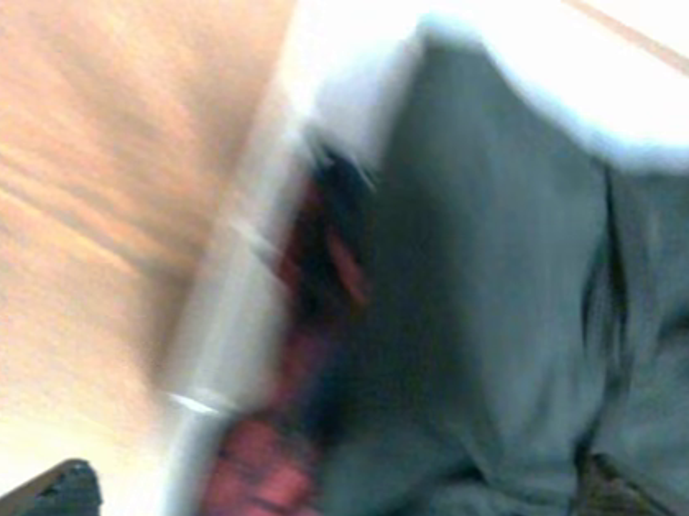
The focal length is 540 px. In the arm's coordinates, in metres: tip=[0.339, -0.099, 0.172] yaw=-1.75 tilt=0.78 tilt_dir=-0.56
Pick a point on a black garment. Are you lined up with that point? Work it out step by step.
Black garment: at (584, 286)
Going straight down, the gripper lands at: (258, 470)
Gap right in the image ≈ 0.110 m
Gap up in the image ≈ 0.059 m
Image right, in the arm's axes = (cos(yaw), sin(yaw)) = (cos(-1.75), sin(-1.75)) = (-0.178, -0.984)
Image up, in the arm's axes = (-sin(yaw), cos(yaw)) = (0.984, -0.178)
Move = gap right × image right + gap up × image up = 0.110 × (-0.178, -0.984) + 0.059 × (0.984, -0.178) = (0.038, -0.119) m
Goal = tip + move = (0.339, -0.099) + (0.038, -0.119) = (0.377, -0.218) m
Length of the move = √(0.038² + (-0.119)²) = 0.125 m
Lined up (within 0.02 m)? 0.125 ≥ 0.02, so no
